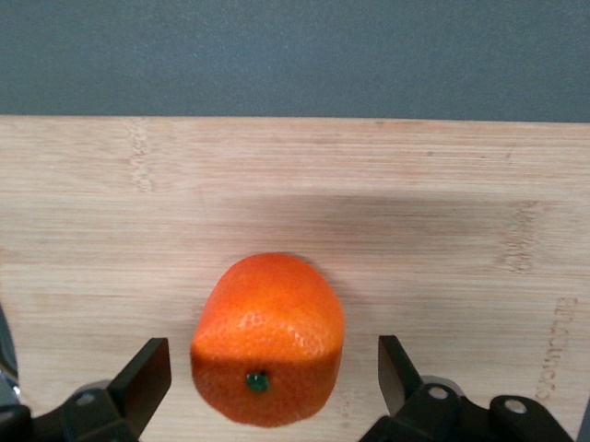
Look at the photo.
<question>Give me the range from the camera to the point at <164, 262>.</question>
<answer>Roughly 18.3 cm from the viewpoint.</answer>
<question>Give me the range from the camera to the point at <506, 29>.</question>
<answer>Roughly 15.8 cm from the viewpoint.</answer>
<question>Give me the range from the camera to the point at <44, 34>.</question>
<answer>Roughly 16.4 cm from the viewpoint.</answer>
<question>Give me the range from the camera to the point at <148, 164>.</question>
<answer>Roughly 16.9 cm from the viewpoint.</answer>
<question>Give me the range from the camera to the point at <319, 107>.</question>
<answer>Roughly 16.9 cm from the viewpoint.</answer>
